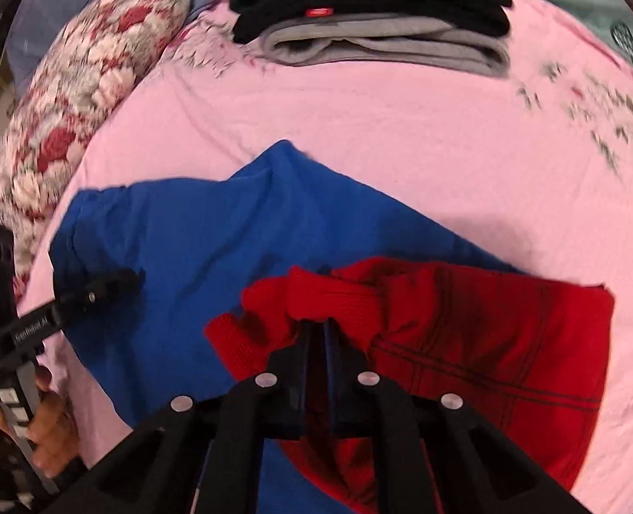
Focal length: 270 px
| camera depth of the pink bed seen at column 364, row 159 | 17.7 cm |
| the spot at pixel column 261, row 170 depth from viewpoint | 16.3 cm |
| Distance (the blue-and-red pants seen at column 216, row 246, the pink bed seen at column 364, row 159) | 11.5 cm |
| the spot at pixel column 235, row 447 distance to camera | 4.7 cm |
